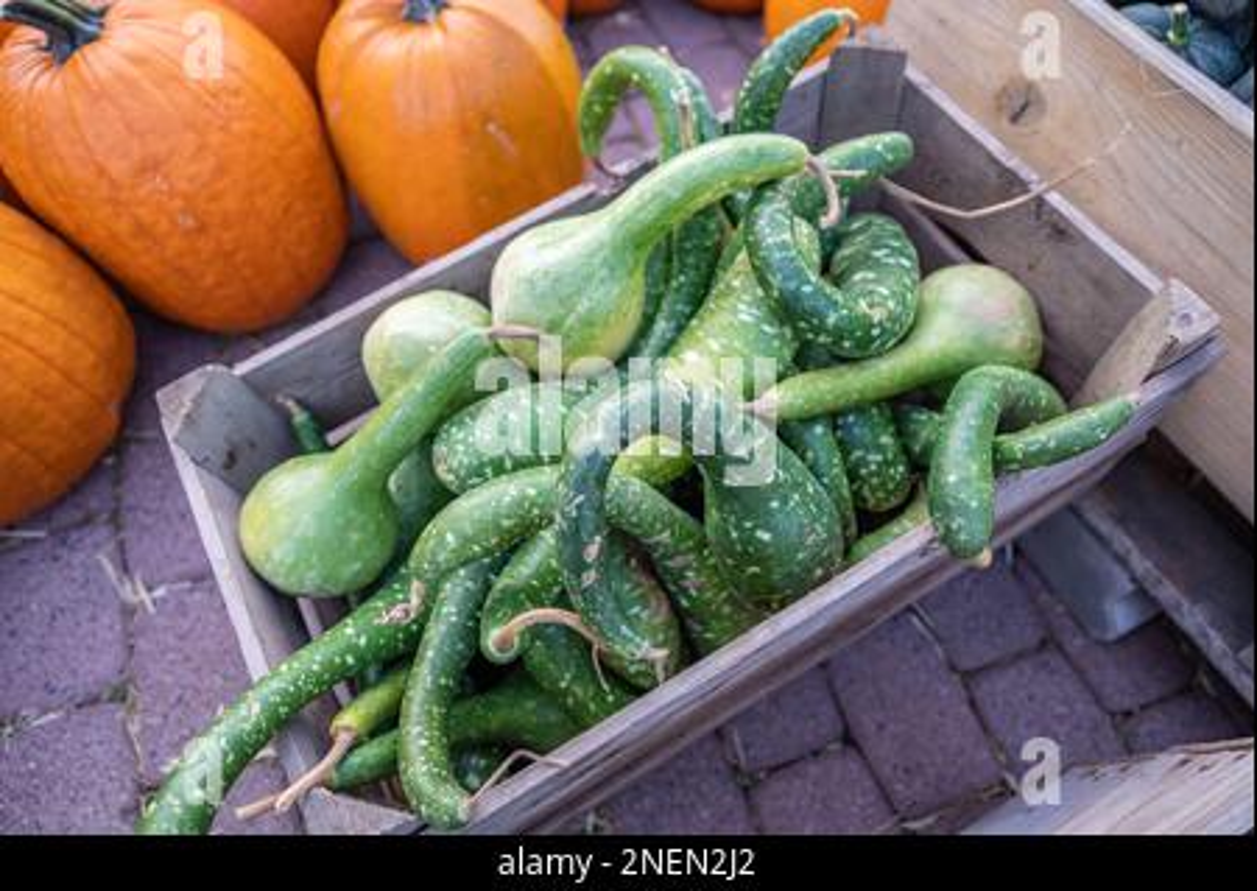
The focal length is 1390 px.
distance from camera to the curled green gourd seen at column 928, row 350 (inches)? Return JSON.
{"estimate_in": 29.4}

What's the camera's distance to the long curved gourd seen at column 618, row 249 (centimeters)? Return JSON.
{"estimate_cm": 71.4}

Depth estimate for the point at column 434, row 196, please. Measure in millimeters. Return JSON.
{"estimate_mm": 959}

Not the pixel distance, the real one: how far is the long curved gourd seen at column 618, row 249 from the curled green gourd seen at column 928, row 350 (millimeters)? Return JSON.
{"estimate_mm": 177}

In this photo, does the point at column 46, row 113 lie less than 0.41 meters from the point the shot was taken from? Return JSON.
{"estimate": false}

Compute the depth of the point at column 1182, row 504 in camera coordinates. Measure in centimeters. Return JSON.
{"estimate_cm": 93.6}

